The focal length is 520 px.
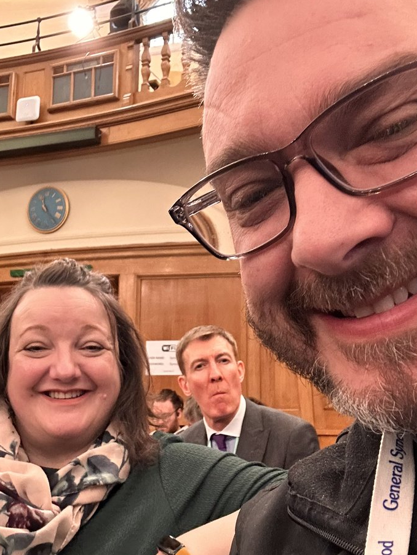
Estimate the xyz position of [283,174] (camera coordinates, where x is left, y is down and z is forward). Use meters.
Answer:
(-0.09, -0.13, 0.65)

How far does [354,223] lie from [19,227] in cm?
577

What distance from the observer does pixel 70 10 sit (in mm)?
8854

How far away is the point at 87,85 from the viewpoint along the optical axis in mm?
5680

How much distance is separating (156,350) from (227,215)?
437 cm

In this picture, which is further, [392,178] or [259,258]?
[259,258]

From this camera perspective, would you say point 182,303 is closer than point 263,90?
No

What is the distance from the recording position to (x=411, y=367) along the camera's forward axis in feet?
1.80

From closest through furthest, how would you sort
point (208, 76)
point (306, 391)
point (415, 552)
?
point (415, 552) < point (208, 76) < point (306, 391)

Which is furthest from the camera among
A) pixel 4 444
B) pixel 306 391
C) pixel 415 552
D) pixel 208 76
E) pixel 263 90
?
pixel 306 391

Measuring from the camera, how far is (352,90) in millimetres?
607

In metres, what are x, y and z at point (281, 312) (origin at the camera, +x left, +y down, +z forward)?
(-0.10, 0.05, 0.70)

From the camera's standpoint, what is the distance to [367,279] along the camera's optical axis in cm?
58

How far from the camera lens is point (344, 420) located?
4.83 metres

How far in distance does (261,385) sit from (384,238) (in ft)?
15.1

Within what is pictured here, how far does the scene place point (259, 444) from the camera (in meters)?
2.64

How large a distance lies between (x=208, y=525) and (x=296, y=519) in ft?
1.53

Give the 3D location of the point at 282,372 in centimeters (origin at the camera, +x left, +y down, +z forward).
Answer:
(-71, 90, 499)

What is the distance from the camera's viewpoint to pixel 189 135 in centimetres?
515

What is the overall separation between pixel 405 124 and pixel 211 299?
15.7ft

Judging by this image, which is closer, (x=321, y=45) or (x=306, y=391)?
(x=321, y=45)

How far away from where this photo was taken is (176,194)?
5.37 m

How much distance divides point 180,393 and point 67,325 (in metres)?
3.88
